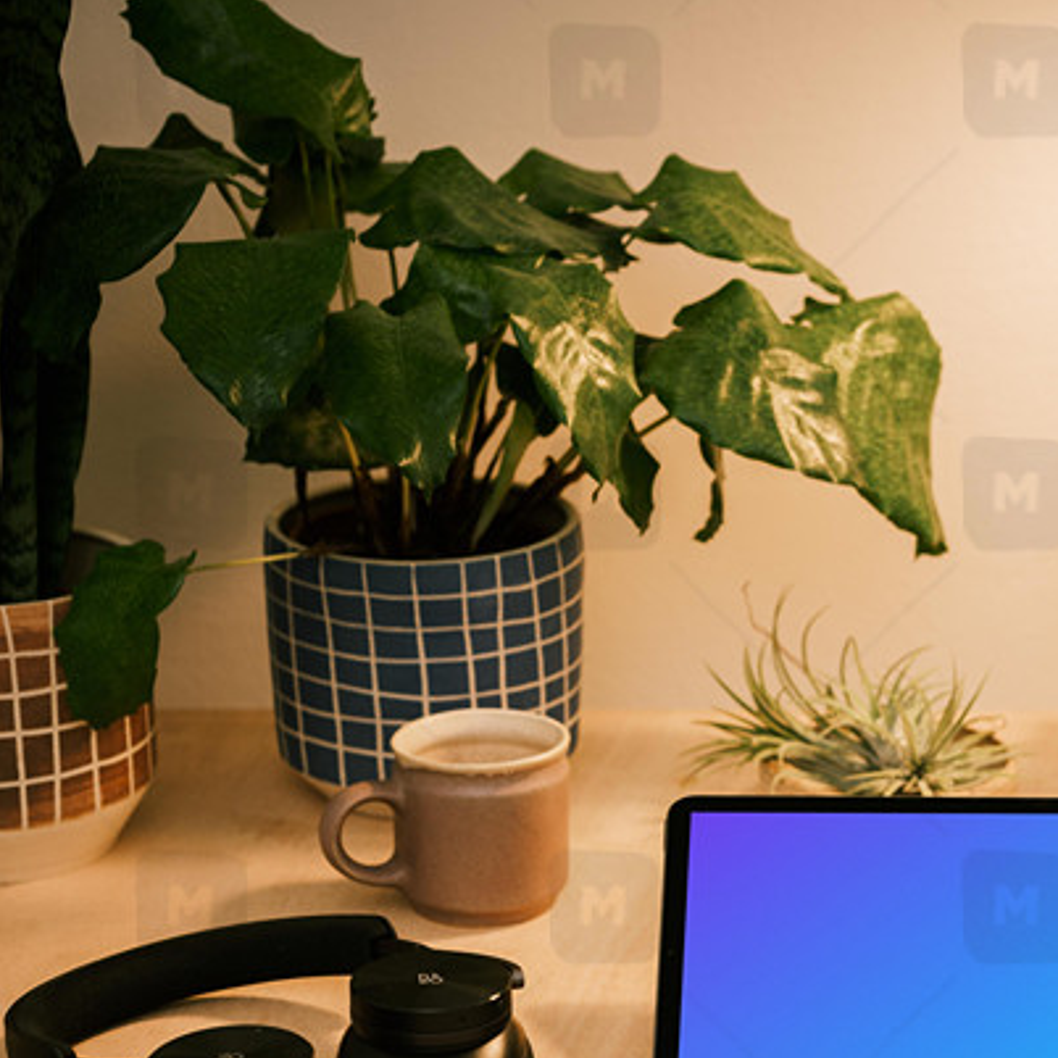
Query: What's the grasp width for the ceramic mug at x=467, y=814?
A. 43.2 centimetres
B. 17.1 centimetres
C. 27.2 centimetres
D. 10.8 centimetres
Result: D
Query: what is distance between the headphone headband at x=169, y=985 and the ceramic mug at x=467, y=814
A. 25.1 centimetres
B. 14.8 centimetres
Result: B
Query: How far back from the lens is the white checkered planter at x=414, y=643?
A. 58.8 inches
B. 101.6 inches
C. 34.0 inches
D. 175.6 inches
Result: A
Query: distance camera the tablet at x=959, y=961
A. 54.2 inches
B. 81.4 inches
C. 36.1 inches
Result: A
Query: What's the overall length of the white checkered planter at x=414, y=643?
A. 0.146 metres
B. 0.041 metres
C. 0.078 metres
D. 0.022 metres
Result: A
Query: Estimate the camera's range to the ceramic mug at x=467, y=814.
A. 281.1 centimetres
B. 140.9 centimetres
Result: B
